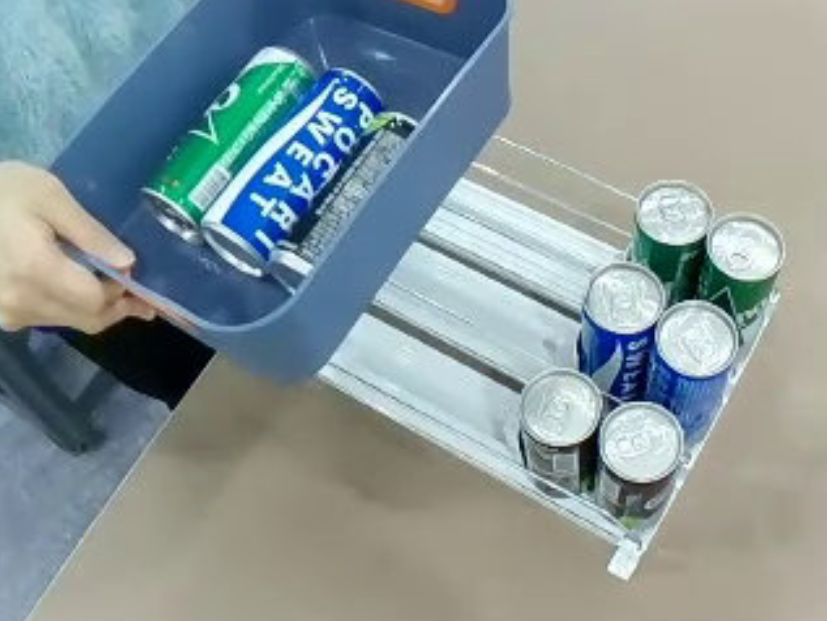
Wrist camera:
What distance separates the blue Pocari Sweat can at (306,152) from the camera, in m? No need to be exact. Roughly 0.58 m.
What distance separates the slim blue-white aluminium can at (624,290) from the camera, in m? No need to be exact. Roughly 0.58 m.
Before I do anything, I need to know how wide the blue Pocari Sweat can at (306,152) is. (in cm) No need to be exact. 5 cm wide.
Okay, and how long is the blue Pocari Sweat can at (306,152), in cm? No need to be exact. Roughly 15 cm at its longest.
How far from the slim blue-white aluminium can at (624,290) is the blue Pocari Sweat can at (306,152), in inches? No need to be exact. I get 9 in.
